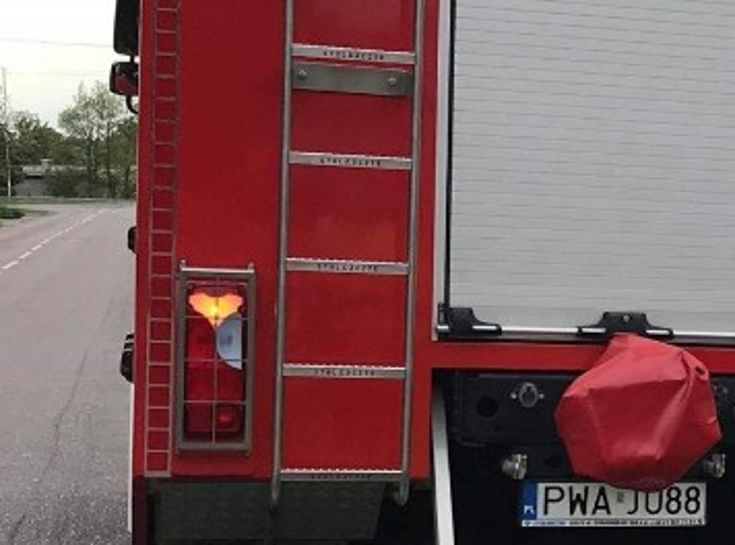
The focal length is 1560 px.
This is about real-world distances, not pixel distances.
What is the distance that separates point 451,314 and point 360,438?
1.37 ft

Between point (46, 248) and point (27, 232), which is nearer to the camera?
point (46, 248)

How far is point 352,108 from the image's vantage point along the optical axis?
4207 millimetres

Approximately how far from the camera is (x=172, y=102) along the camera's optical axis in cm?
419

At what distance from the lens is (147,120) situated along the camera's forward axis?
4182mm

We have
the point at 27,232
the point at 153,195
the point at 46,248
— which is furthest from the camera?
the point at 27,232

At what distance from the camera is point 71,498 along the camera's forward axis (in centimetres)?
892

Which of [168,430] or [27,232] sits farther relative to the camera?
[27,232]

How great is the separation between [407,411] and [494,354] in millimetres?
295

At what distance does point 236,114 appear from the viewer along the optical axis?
13.7ft

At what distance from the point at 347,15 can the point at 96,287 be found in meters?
23.0

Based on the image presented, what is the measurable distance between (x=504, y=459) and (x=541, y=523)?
21 centimetres

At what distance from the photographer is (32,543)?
7.82 meters

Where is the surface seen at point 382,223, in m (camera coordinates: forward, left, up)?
(4.22, -0.04, 0.13)

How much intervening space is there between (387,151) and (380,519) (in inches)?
45.9

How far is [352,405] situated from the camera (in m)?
4.24

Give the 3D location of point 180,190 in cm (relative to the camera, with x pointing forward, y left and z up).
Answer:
(416, 48, 21)

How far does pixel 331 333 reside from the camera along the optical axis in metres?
4.22

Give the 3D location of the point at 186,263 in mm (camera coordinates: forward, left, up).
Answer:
(4164, 471, 23)

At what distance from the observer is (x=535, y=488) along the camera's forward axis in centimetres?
441

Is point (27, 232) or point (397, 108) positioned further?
point (27, 232)

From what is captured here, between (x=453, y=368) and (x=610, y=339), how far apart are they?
1.46 ft

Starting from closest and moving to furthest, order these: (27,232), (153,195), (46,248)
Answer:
(153,195), (46,248), (27,232)
